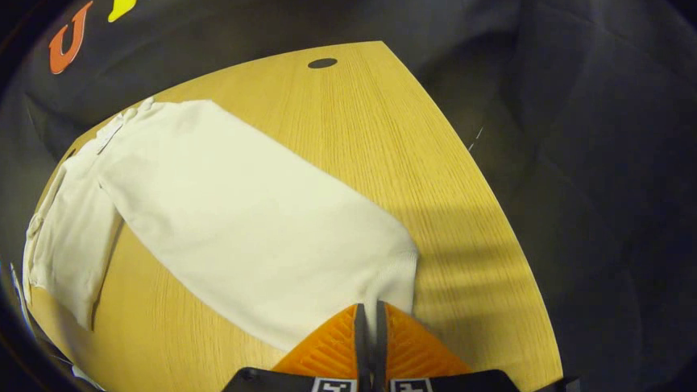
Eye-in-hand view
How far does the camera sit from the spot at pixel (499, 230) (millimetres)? 162 millimetres
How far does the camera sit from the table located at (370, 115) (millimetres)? 276 millimetres
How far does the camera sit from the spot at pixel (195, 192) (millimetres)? 226 millimetres
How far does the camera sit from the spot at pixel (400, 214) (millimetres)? 184 millimetres
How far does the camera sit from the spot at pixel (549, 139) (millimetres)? 438 millimetres
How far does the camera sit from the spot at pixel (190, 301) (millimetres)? 154 millimetres
